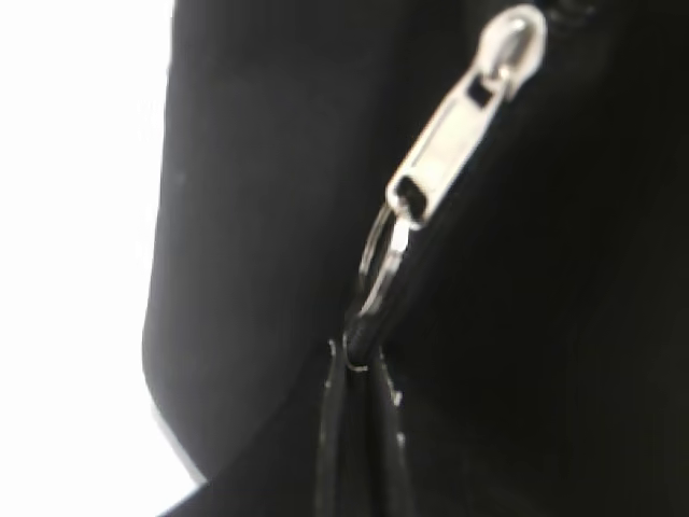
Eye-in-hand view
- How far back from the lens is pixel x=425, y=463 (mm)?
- Approximately 72 millimeters.
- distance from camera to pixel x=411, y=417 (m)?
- About 0.085 meters.
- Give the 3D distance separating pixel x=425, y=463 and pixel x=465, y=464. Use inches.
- I'd say 0.2 inches.
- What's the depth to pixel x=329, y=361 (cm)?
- Somewhere near 10.5 centimeters.
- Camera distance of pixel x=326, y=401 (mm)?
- The camera is 90 millimeters from pixel x=326, y=401.
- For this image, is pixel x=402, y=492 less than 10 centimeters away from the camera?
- Yes.
